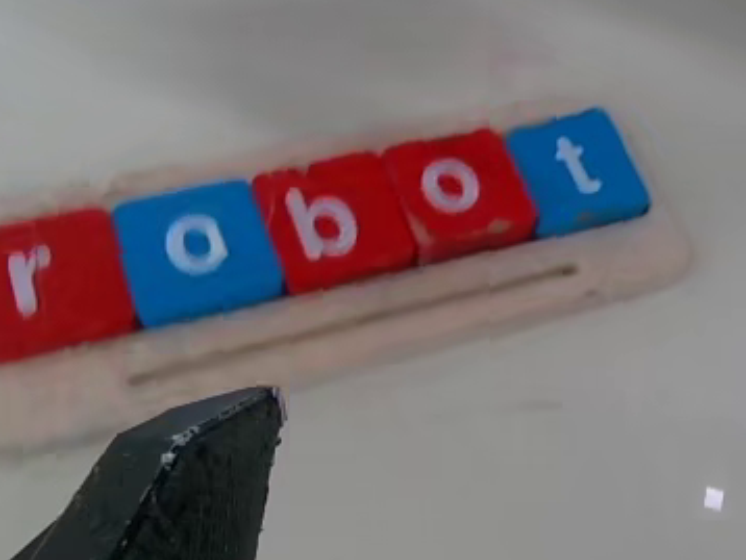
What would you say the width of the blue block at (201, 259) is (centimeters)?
2.9

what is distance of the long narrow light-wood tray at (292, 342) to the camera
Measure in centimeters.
17.4

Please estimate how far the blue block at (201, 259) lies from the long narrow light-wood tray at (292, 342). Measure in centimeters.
2.6

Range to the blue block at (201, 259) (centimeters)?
17.2

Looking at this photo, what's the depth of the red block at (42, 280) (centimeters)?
16.4

